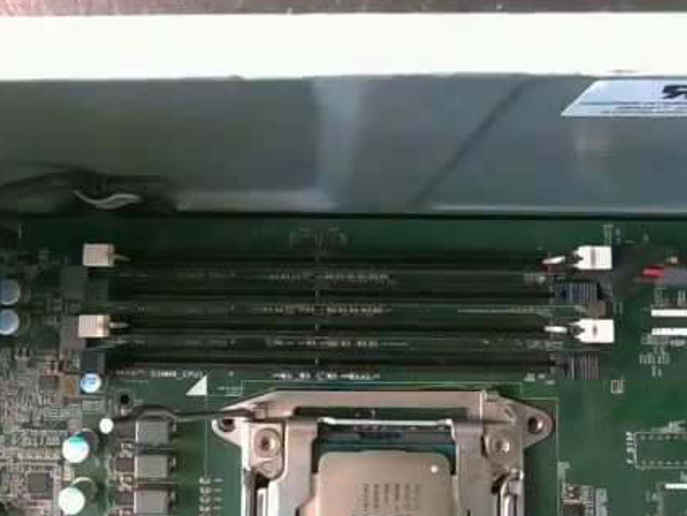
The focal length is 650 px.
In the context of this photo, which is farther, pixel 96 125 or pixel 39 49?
pixel 96 125

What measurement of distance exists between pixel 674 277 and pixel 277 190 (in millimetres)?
110

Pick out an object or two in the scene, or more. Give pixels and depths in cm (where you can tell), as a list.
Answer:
- cpu cover [270, 511]: 18.8 cm
- thin wire lever [164, 414]
- grey case wall [270, 139]: 13.7 cm

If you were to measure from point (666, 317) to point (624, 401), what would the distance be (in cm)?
2.9

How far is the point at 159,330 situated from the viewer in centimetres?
19.5

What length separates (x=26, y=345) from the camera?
195 mm

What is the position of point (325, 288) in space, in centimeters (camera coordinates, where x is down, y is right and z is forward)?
(0.9, -0.6, 19.8)

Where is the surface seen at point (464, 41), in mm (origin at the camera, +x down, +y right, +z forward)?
(-18, 10, 53)

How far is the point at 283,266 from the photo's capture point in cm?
19.8

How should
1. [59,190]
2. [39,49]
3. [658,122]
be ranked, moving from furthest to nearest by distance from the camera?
[59,190] > [658,122] > [39,49]

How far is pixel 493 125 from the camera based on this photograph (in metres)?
0.111

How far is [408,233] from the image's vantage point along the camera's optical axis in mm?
201

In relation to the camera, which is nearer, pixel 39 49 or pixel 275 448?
pixel 39 49

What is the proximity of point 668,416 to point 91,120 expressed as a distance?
0.184 metres

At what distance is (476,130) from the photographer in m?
0.113

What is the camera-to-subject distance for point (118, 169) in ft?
0.530

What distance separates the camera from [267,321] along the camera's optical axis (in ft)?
0.646
